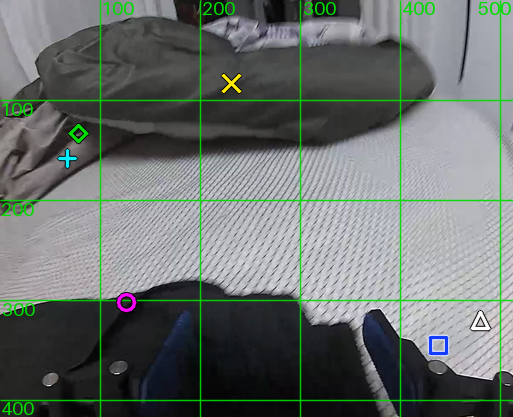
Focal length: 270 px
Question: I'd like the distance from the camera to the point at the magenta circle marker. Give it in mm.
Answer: 212

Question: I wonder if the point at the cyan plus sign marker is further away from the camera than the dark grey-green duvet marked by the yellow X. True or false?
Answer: True

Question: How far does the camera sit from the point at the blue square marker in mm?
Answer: 147

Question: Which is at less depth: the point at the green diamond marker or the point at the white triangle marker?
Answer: point at the white triangle marker

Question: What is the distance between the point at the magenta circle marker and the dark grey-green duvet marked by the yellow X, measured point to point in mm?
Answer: 291

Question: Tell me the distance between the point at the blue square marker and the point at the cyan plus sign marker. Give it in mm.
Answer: 711

